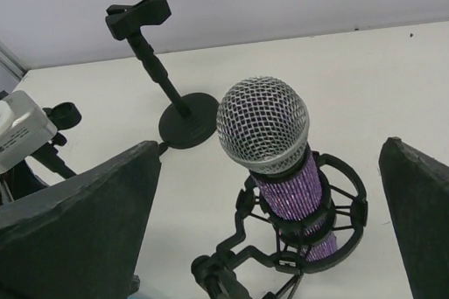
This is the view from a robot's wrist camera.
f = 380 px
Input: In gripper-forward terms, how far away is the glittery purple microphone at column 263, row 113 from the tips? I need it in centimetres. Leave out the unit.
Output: 3
